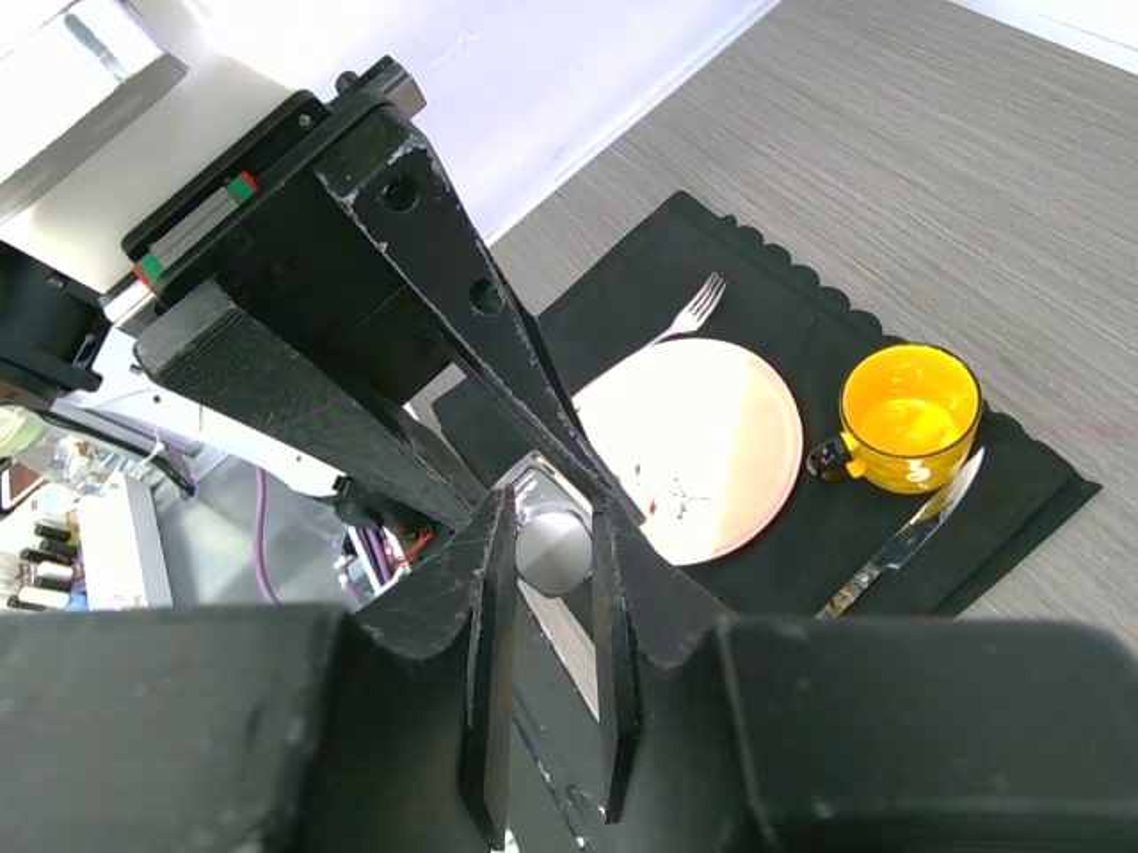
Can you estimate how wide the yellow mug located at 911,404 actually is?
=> 8.9 centimeters
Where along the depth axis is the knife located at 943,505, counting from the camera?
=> 50.8 centimeters
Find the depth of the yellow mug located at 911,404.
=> 53.7 centimeters
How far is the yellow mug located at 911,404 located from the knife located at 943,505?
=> 8.1 centimeters
